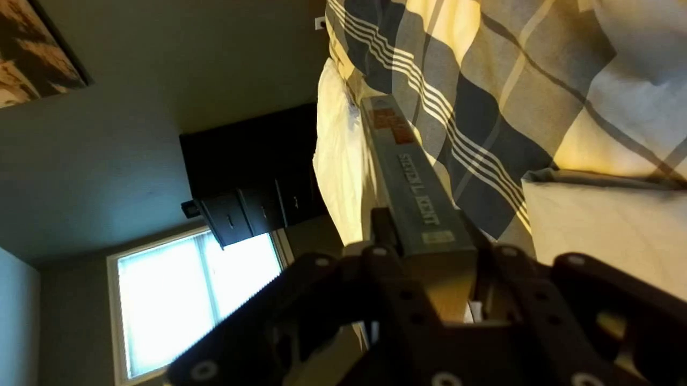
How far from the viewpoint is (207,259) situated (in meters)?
3.04

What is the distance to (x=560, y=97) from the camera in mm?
348

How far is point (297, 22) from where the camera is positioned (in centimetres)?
199.4

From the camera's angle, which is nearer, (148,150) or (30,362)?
(148,150)

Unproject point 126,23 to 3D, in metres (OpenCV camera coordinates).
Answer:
(-0.975, -0.759, 1.749)

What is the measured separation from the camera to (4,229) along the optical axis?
252.2 centimetres

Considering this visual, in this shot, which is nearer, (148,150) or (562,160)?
(562,160)

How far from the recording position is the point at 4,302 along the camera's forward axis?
2.57 meters

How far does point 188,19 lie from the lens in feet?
5.97

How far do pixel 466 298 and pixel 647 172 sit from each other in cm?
24.4

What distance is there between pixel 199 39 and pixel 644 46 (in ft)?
6.53

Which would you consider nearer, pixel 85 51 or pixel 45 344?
pixel 85 51

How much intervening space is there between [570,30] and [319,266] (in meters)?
0.31

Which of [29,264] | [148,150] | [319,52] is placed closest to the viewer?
[319,52]

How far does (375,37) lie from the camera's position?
63.1 centimetres

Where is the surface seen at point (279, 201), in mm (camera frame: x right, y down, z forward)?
(-405, 41, 2391)

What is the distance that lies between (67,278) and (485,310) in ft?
11.97

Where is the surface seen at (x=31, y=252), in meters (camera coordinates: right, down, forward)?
(-2.218, 0.406, 2.773)

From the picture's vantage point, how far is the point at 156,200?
276.1cm

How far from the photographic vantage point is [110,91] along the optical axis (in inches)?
78.03

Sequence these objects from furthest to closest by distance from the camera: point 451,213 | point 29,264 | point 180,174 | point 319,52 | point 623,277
point 29,264 > point 180,174 > point 319,52 > point 451,213 > point 623,277

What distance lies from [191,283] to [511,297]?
3178 millimetres

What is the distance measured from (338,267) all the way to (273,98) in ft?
7.67
